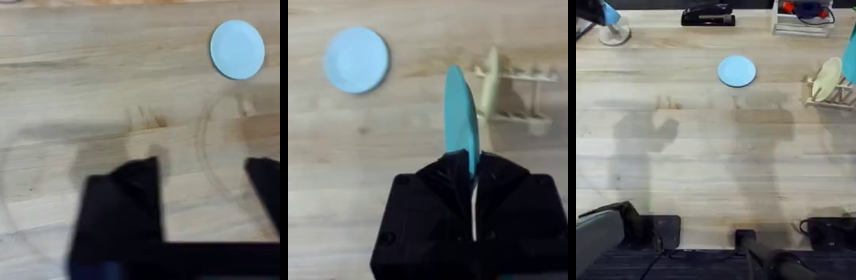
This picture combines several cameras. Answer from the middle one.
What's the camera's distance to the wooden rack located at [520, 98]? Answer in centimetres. 44.0 centimetres.
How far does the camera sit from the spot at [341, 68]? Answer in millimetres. 519 millimetres.
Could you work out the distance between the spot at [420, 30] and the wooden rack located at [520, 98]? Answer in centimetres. 20.4 centimetres.
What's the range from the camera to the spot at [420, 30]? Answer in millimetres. 486 millimetres.
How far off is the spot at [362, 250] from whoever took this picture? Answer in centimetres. 51.3 centimetres.
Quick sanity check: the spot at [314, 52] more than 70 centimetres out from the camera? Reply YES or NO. NO.
